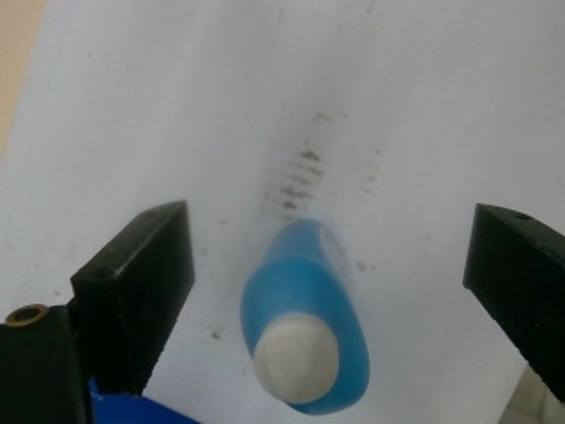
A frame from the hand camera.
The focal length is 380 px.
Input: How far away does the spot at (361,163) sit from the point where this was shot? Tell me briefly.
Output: I'd say 31.8 cm.
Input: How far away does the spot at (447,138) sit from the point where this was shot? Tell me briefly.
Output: I'd say 30.9 cm.
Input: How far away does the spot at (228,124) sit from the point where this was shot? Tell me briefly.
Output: I'd say 32.7 cm.
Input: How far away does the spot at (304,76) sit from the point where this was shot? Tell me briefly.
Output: I'd say 31.7 cm.
